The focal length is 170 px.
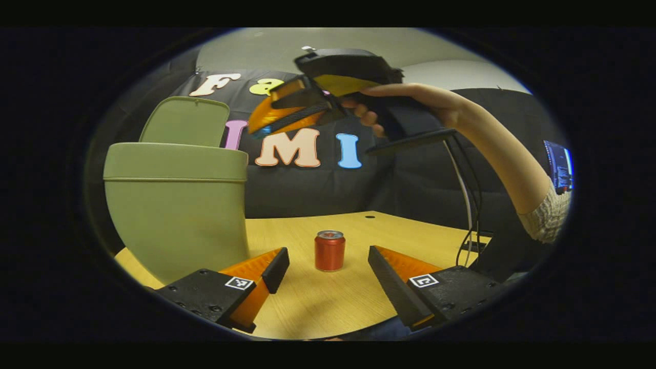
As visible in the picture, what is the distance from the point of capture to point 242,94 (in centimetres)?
68.0

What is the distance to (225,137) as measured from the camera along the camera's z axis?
2.125 feet

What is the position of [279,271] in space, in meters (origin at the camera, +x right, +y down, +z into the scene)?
(-0.041, 0.081, 0.115)

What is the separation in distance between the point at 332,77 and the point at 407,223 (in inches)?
29.85

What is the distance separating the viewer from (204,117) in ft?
0.80

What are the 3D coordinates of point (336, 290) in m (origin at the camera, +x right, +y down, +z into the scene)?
(0.016, 0.205, 0.227)

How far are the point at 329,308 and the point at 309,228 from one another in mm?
456

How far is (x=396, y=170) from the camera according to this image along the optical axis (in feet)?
2.96

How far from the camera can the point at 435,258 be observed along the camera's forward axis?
0.996ft

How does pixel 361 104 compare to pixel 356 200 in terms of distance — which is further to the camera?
pixel 356 200

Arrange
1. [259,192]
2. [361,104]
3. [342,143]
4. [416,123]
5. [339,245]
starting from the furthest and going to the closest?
[342,143] > [259,192] > [339,245] > [361,104] > [416,123]

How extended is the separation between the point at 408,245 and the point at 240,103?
107.1 cm

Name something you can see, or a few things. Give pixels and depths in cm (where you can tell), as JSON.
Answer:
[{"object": "red pop can", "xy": [329, 250], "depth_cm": 27.6}, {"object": "lit screen", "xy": [559, 166]}, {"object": "wooden desk", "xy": [333, 302], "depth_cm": 19.0}, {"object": "green bin", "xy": [177, 205]}]

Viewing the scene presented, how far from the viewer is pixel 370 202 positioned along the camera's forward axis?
3.231 ft

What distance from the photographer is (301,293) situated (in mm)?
213

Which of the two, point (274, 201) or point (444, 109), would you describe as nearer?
point (444, 109)

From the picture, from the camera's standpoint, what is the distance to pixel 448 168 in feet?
2.46

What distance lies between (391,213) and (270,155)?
31.13 inches
